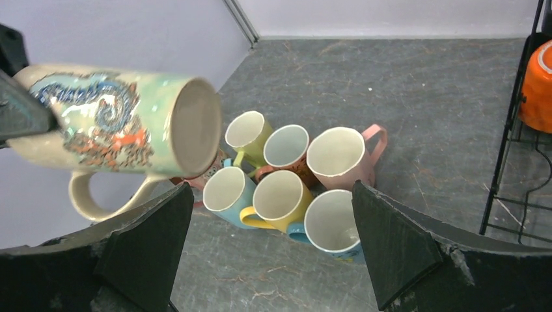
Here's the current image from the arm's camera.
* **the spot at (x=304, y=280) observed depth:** 42cm
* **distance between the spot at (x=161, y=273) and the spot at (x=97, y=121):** 13cm
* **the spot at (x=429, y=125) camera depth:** 47cm
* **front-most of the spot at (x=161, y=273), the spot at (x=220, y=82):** The spot at (x=161, y=273)
